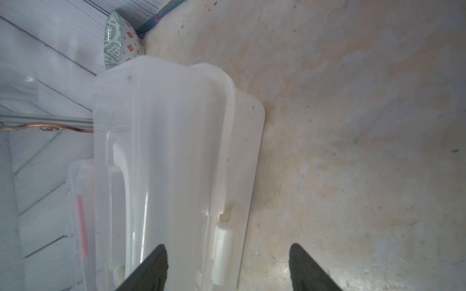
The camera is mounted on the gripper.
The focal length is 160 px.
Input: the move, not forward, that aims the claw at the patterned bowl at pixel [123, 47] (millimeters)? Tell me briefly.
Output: Move the gripper 215 millimetres left and 113 millimetres up.
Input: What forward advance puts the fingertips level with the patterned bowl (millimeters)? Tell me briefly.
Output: It's 312 millimetres.
